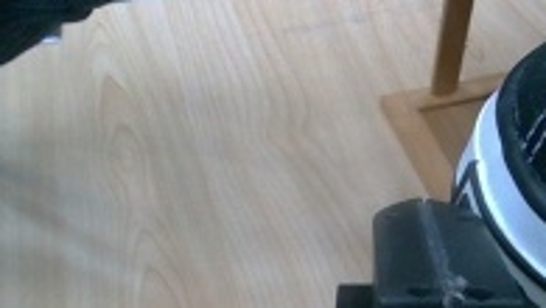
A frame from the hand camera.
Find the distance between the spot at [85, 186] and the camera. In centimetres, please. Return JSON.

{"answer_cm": 41.0}

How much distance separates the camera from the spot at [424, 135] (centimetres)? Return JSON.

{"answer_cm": 40.9}

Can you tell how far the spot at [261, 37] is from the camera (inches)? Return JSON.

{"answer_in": 20.1}

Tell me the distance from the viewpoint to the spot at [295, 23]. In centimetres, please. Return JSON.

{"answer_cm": 52.0}

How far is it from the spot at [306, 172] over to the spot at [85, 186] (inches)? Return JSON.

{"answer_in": 5.6}

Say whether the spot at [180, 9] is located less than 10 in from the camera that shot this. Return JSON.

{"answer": false}

